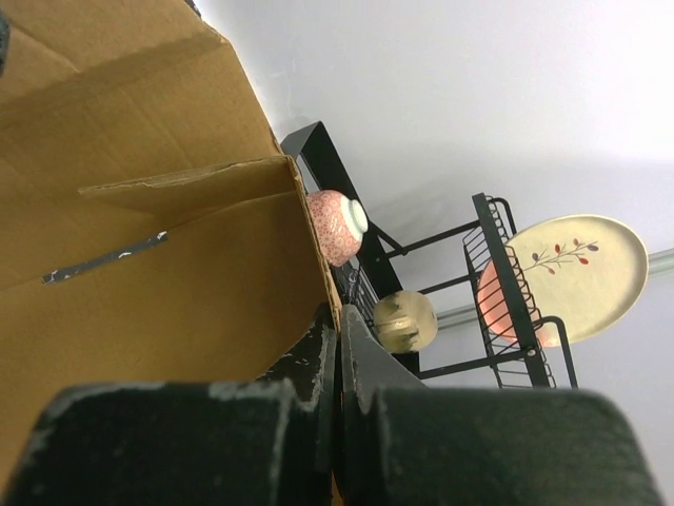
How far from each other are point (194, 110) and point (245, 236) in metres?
0.064

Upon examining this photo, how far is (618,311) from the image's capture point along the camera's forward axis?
551 millimetres

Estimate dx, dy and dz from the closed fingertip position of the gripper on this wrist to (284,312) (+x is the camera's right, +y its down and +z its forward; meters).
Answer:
(-0.025, 0.006, 0.045)

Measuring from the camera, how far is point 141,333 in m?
0.202

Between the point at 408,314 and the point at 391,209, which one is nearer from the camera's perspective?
the point at 408,314

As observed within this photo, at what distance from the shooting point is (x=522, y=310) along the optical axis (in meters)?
0.395

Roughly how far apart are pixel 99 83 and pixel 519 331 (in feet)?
1.292

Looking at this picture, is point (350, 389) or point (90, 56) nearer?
point (350, 389)

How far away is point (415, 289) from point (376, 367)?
0.733m

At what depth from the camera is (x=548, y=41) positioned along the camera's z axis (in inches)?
20.63

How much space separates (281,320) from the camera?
194 mm

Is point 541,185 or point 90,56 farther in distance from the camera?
point 541,185

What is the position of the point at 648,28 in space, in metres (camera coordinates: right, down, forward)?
(0.381, -0.283, 0.507)

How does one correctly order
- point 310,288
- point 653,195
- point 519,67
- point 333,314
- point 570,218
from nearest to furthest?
point 333,314 → point 310,288 → point 570,218 → point 519,67 → point 653,195

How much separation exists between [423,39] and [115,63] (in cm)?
48.6

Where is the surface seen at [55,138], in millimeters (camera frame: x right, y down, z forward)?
(-112, -47, 160)

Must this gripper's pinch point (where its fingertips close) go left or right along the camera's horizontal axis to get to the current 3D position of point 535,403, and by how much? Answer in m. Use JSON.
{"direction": "right", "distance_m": 0.017}

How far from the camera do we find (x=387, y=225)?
2.412 ft

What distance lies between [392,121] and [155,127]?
0.492m

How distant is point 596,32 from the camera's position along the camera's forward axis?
0.513 m

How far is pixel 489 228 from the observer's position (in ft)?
1.715

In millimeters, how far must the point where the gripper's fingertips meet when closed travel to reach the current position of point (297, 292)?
49

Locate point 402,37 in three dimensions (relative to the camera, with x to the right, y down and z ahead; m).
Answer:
(0.081, -0.289, 0.539)

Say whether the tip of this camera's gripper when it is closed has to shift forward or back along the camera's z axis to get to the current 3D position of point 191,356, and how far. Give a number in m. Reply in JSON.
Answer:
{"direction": "forward", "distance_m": 0.047}

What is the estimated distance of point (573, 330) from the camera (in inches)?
22.38

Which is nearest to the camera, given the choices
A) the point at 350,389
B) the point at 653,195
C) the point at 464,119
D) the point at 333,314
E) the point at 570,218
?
the point at 350,389

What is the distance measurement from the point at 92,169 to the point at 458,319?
76.8cm
